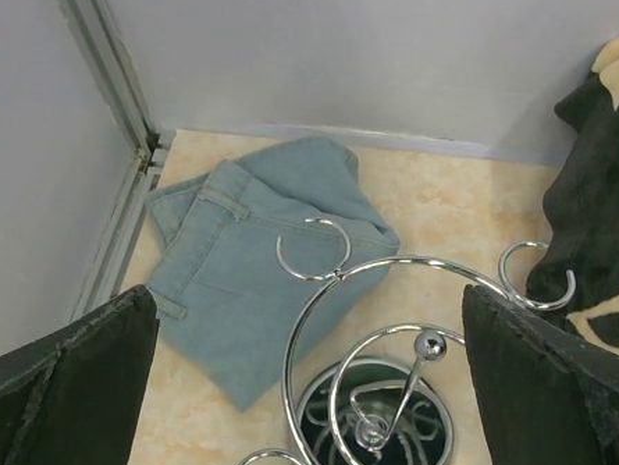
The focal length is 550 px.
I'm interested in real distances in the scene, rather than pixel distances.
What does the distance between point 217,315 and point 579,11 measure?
447 mm

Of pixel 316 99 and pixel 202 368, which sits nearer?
pixel 202 368

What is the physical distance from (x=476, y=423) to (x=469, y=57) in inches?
14.34

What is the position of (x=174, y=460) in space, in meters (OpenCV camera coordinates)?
(-0.123, 0.208, 0.495)

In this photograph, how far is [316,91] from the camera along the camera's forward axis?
2.074 feet

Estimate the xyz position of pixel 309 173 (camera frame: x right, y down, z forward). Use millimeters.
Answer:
(0, -66, 606)

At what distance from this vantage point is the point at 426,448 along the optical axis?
0.478 meters

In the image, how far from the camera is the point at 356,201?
58.4 cm

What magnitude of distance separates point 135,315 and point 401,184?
0.541 metres

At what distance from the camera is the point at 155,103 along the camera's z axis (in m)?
0.689

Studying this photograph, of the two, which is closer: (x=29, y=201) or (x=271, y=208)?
(x=29, y=201)

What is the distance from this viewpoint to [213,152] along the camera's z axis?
2.228 feet

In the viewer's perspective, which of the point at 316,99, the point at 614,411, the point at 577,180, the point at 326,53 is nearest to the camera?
the point at 614,411

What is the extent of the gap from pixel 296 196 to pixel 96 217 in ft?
0.819

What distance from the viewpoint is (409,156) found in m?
0.666

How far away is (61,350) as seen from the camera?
0.322ft

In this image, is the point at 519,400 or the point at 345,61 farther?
the point at 345,61

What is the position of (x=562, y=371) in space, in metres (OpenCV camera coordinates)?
(0.042, 0.023, 0.089)

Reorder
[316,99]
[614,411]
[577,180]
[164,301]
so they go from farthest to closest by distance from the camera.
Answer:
[316,99]
[164,301]
[577,180]
[614,411]

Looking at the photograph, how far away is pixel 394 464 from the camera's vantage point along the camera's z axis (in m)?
0.473

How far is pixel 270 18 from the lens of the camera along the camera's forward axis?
55.5 centimetres

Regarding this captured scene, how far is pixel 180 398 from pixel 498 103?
46.3cm

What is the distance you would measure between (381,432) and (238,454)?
0.133m
